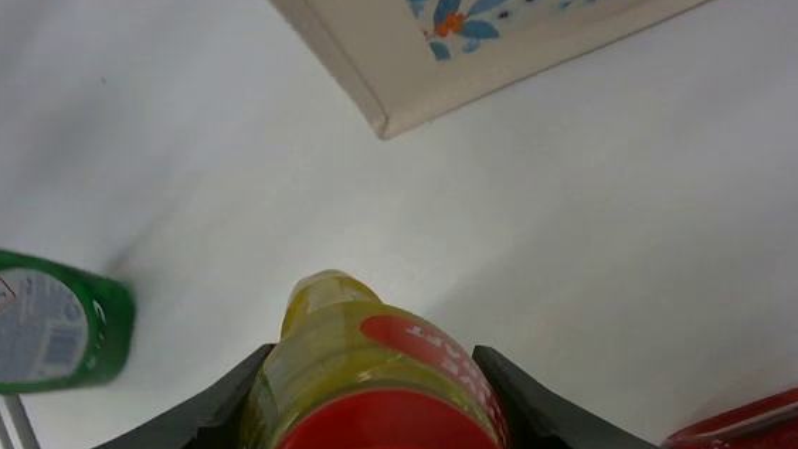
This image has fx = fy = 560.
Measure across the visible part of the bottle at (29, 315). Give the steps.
Actual span ≈ 8.9 cm
Edge pixels: (29, 257), (29, 391)
Span in the image = 391 - 257 = 134 px
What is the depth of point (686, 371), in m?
0.282
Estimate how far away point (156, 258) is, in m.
0.422
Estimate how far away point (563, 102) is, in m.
0.328
